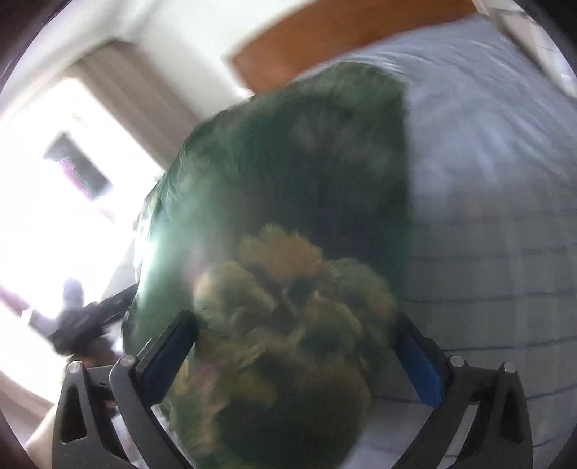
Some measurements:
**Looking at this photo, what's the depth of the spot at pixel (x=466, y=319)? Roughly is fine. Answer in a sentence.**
The spot at pixel (x=466, y=319) sits 15 cm from the camera.

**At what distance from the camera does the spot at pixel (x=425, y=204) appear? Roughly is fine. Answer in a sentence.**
The spot at pixel (x=425, y=204) is at a depth of 27 cm.

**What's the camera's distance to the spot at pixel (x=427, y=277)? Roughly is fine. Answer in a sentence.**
From where the picture was taken, the spot at pixel (x=427, y=277) is about 20 cm away.

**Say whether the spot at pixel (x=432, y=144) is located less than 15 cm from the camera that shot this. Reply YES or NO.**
NO.

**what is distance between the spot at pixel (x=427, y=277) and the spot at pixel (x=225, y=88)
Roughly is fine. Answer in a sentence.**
The distance of the spot at pixel (x=427, y=277) from the spot at pixel (x=225, y=88) is about 200 cm.

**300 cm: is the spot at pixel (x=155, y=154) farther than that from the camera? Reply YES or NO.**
NO.

